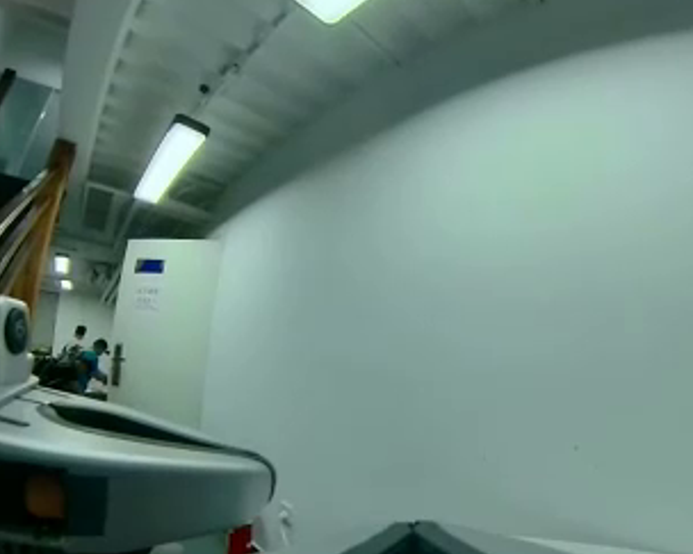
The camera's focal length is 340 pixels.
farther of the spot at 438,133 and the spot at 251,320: The spot at 251,320.
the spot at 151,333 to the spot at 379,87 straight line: 2.34 meters.
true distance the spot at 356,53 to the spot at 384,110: 0.36 meters.
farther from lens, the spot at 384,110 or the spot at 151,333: The spot at 151,333.
